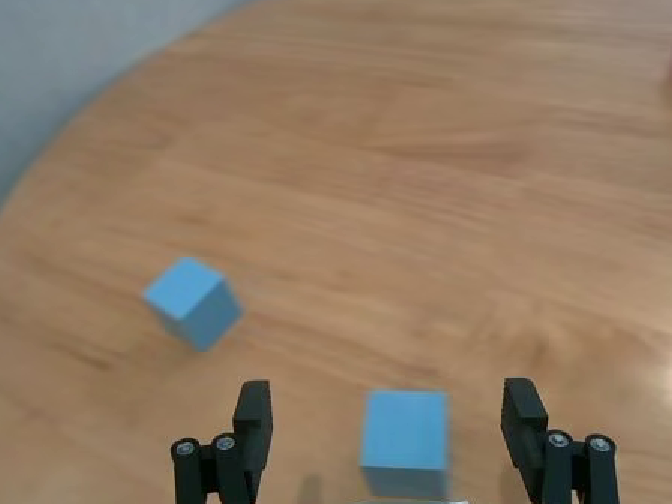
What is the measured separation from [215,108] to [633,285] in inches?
12.35

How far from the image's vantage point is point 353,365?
274 mm

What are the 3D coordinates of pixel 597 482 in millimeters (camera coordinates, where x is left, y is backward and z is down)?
(-59, -131, 52)

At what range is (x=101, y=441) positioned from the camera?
0.892 feet

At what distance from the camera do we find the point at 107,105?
18.79 inches

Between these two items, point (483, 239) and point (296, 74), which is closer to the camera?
point (483, 239)

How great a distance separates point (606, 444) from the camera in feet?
0.462

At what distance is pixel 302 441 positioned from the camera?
0.254m

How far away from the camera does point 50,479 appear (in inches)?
10.39

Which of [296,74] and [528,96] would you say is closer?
[528,96]

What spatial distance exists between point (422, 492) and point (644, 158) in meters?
0.229

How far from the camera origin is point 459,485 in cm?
23.0

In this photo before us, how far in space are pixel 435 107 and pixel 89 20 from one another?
292 mm

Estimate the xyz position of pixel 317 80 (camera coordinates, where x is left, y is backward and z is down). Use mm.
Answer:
(14, -445, -131)

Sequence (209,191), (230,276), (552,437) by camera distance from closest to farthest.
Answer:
(552,437) → (230,276) → (209,191)

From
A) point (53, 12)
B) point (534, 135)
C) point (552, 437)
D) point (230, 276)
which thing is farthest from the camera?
point (53, 12)

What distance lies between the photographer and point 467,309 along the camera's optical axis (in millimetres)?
283

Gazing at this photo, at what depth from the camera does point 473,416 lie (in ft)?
0.811

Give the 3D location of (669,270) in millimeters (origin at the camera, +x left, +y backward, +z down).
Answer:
(-159, -276, 9)

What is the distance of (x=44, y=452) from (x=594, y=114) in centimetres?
35.5

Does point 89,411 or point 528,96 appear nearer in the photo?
point 89,411

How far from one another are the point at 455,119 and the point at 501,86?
4.6cm

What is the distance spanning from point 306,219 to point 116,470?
163mm
